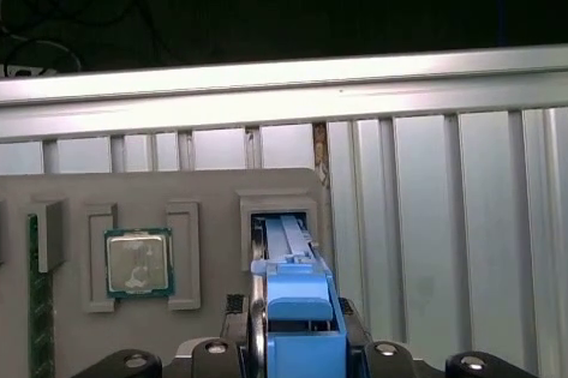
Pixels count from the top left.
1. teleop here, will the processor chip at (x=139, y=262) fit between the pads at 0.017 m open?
No.
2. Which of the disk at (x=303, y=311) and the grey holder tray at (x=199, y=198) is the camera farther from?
The grey holder tray.
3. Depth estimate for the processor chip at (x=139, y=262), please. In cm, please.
25.9 cm.
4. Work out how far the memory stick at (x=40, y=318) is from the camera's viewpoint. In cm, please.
25.3 cm.
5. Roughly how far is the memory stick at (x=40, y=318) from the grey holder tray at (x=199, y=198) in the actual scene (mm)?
106 mm.
